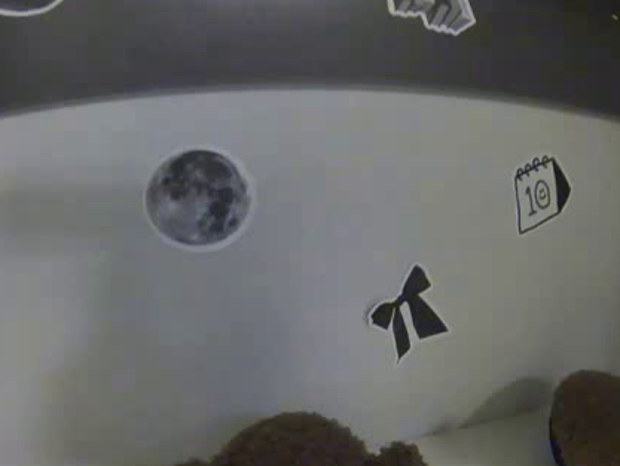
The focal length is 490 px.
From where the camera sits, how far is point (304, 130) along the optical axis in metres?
0.183

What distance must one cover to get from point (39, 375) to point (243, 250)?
0.108 m

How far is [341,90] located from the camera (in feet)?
0.604

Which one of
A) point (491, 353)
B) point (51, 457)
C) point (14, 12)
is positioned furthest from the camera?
point (491, 353)

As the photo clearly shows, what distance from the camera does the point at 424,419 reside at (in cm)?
24.2

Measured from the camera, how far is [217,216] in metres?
0.180

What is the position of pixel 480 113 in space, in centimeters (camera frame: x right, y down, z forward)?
(8.2, -6.5, 20.8)

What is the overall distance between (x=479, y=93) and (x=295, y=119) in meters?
0.093

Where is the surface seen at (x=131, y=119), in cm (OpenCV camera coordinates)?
(-6.2, -4.9, 16.1)

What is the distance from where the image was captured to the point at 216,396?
0.648 feet

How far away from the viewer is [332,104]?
0.605ft

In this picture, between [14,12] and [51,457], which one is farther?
[51,457]

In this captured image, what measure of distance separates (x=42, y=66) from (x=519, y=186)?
0.217 metres

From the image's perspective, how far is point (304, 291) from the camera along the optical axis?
19.9 centimetres

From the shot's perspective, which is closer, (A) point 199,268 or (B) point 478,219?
(A) point 199,268

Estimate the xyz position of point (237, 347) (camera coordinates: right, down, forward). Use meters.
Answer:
(-0.030, 0.055, 0.195)

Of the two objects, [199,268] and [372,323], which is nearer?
[199,268]

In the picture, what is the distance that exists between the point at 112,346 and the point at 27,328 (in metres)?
0.037

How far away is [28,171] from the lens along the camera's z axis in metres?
0.152

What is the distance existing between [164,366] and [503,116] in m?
0.205

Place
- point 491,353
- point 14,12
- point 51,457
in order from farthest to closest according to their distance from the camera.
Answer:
point 491,353 > point 51,457 > point 14,12

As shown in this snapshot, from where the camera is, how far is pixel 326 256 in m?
0.199

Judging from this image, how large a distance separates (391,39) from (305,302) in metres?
0.134
